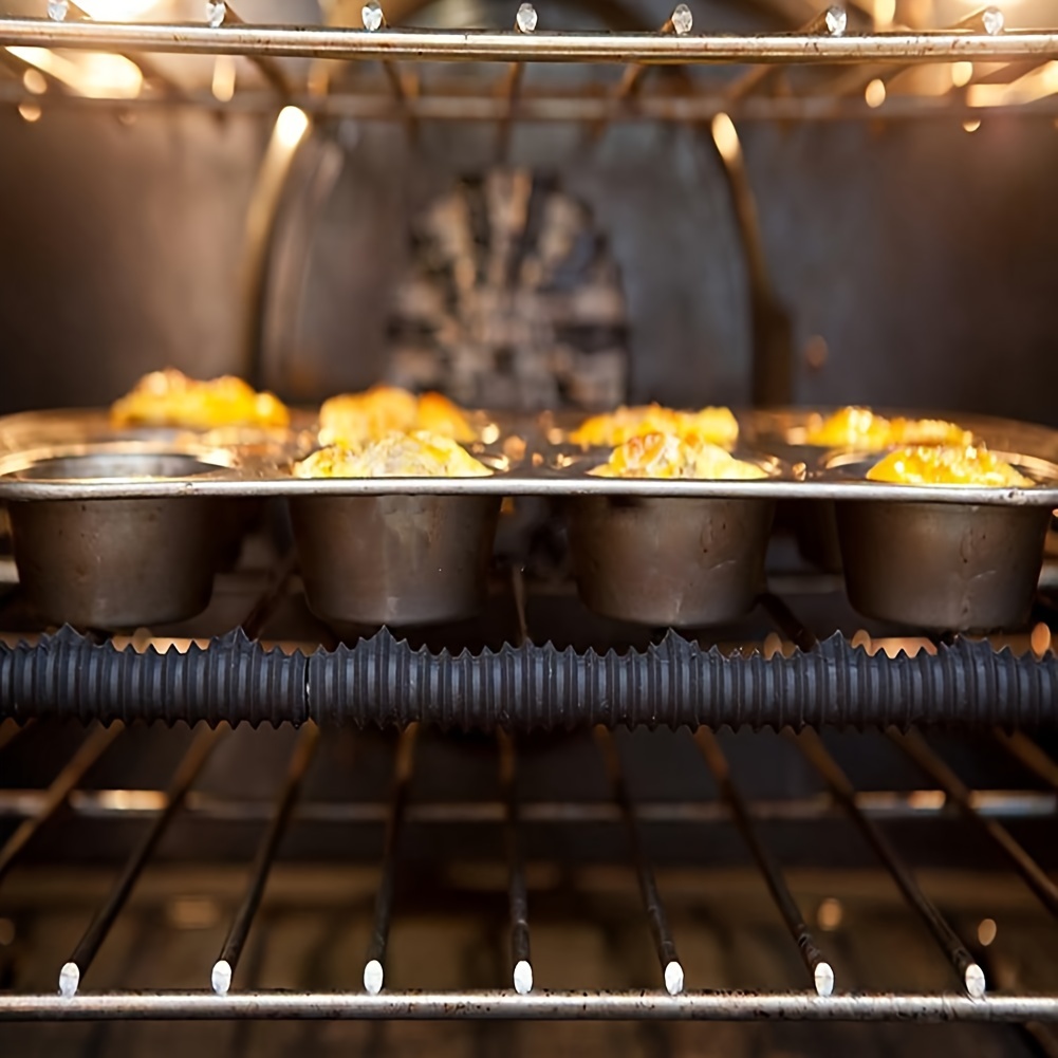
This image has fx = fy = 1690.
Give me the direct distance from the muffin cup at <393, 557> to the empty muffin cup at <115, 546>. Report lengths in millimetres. About 91 millimetres
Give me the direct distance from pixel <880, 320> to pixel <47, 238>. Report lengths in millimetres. About 358 millimetres
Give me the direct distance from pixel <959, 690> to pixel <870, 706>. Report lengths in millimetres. About 27 millimetres
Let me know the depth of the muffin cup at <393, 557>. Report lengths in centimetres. About 55.7 centimetres
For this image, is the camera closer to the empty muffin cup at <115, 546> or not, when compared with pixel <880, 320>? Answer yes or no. Yes
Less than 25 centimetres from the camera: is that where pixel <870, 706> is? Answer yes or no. No
